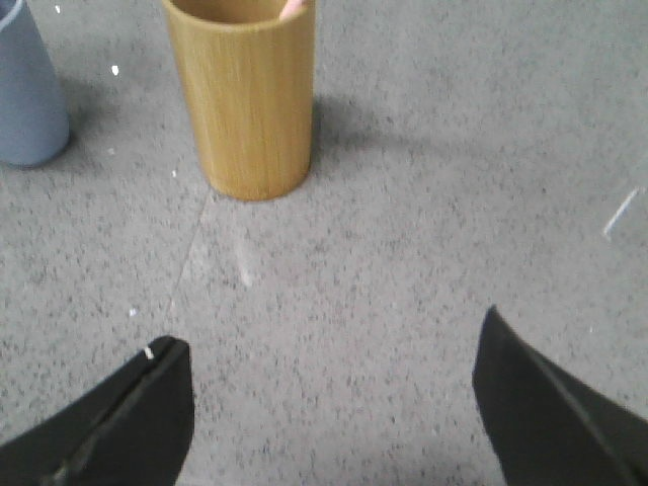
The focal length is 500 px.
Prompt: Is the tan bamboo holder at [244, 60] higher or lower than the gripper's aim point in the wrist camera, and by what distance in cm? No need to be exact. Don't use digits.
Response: up by six centimetres

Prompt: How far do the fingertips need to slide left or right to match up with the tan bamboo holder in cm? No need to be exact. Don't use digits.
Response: left by four centimetres

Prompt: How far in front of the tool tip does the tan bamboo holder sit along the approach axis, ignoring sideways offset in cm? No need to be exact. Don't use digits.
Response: seventeen centimetres

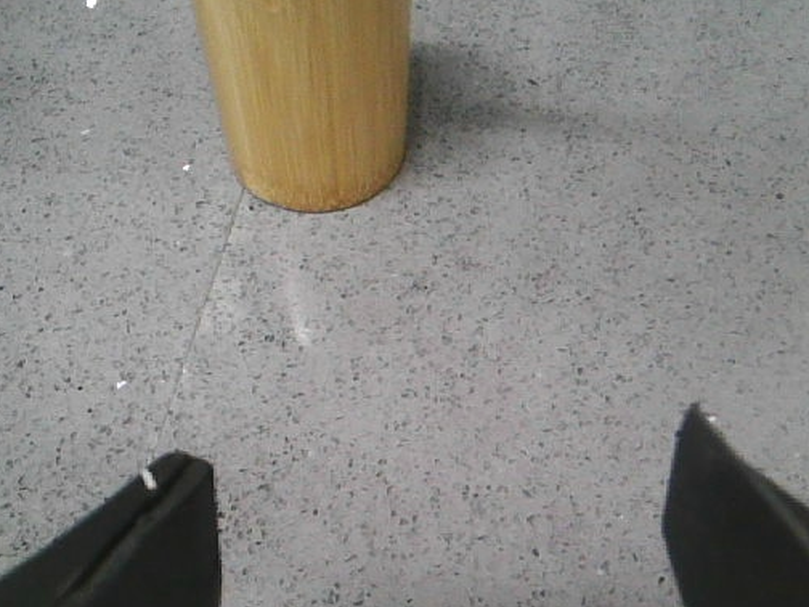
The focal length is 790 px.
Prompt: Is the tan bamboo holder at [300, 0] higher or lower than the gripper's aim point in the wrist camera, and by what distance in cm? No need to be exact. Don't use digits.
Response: up by seven centimetres

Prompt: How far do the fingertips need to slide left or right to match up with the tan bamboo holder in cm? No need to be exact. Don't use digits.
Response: left by four centimetres

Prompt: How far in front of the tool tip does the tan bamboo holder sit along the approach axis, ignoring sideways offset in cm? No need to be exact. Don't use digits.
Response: seventeen centimetres

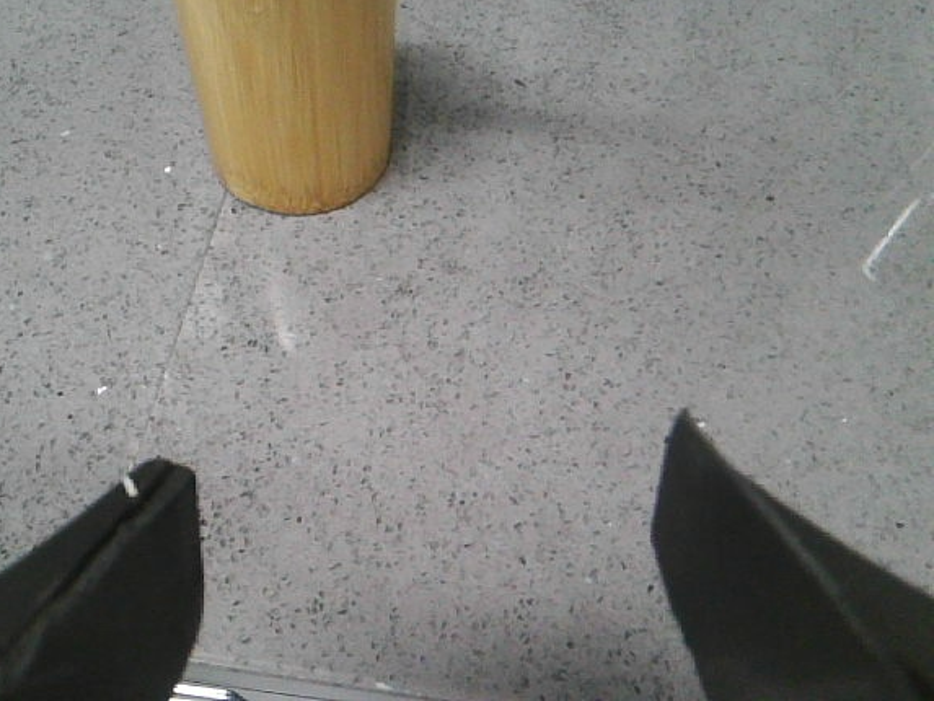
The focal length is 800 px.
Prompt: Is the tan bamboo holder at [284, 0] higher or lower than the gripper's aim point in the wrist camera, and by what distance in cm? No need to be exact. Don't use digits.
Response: up by seven centimetres

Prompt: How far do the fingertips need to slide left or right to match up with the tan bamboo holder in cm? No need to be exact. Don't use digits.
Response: left by four centimetres

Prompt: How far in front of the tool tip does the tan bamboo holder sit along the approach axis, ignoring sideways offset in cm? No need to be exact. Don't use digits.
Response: seventeen centimetres

